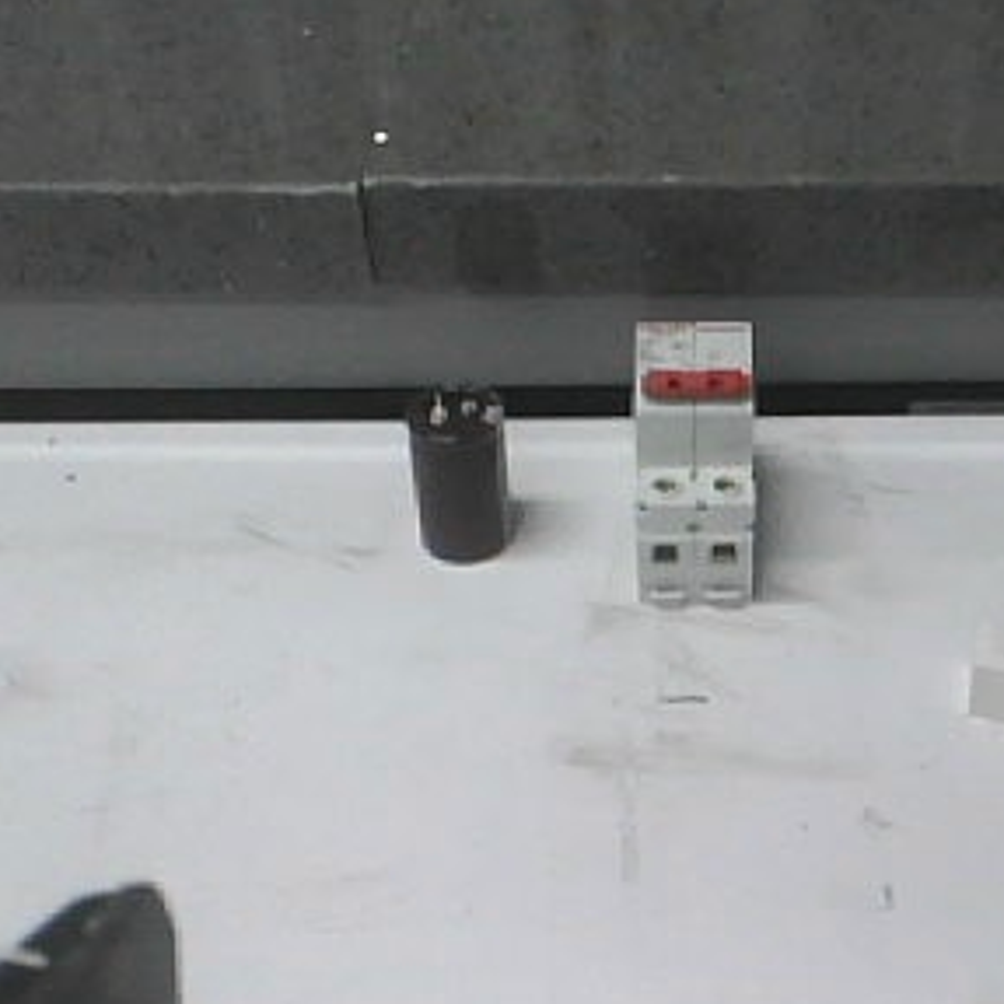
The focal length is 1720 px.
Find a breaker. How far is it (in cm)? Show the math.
Pixel: (694, 365)
Edge pixels: (696, 323), (696, 599)
Span in pixels = 599 - 323 = 276 px
True span ≈ 8.3 cm
Distance = focal length × true span / span in pixels = 1720 × 8.3 / 276 = 51.7 cm
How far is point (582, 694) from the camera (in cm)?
50.1
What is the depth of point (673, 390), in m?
0.495
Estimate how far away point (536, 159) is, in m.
0.542
